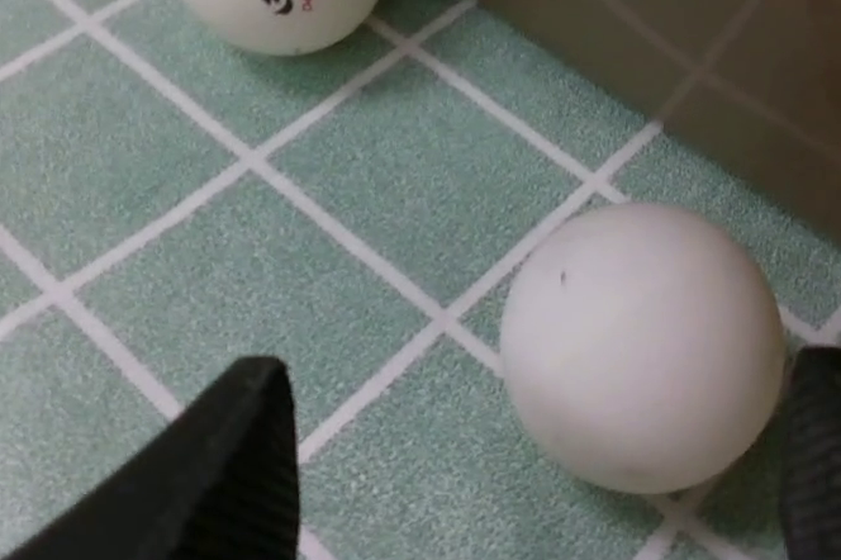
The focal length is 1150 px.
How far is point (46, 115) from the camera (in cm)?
21.0
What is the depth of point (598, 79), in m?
0.215
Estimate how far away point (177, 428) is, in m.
0.099
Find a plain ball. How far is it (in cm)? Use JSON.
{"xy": [641, 336], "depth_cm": 14.9}
